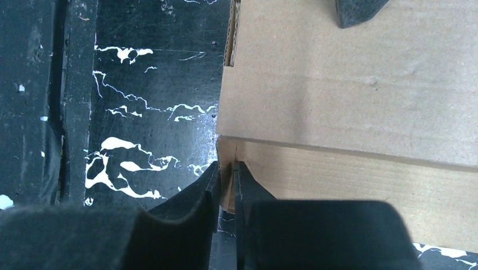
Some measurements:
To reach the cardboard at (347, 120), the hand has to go right.
